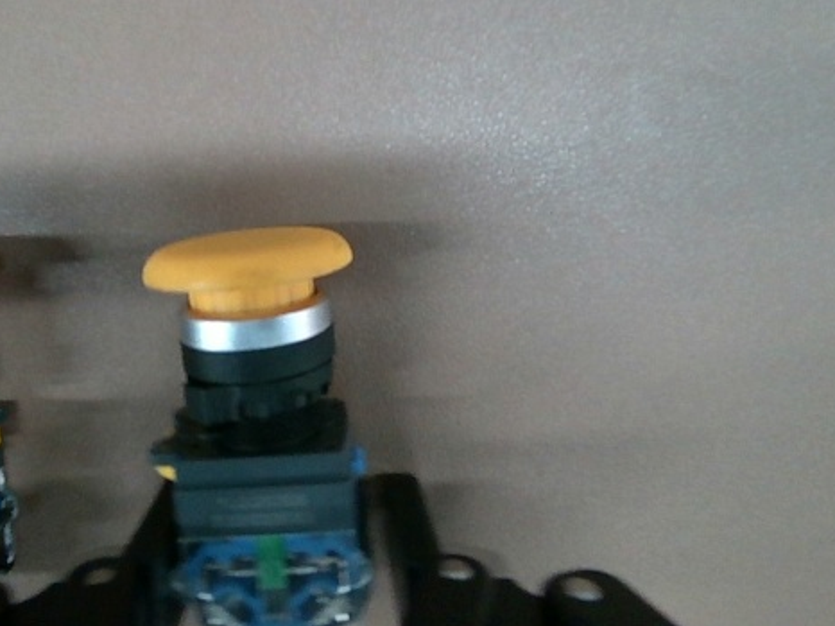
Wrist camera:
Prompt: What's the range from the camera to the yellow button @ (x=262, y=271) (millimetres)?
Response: Approximately 125 millimetres.

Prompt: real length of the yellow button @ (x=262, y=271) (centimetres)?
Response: I make the yellow button @ (x=262, y=271) about 3.8 centimetres.

